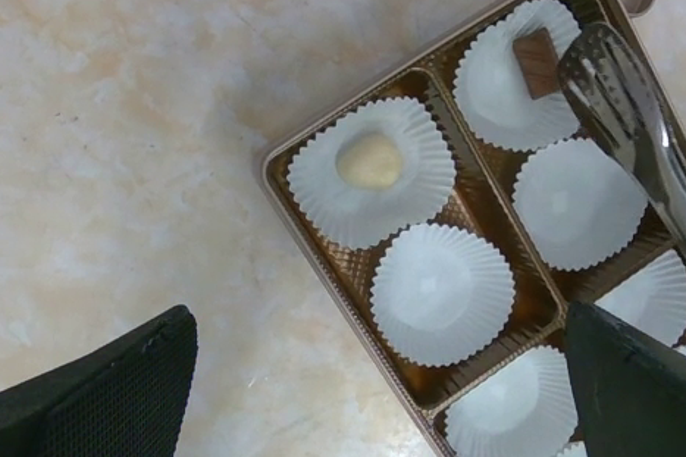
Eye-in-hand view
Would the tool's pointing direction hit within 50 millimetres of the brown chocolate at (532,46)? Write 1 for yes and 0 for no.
0
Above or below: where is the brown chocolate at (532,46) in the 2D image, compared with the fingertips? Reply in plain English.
In the 2D image, the brown chocolate at (532,46) is above the fingertips.
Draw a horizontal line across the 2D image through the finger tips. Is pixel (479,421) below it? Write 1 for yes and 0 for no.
1.
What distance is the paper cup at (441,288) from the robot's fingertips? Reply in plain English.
roughly 203 millimetres
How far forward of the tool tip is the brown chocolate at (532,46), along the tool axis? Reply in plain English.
I'd say 224 millimetres.
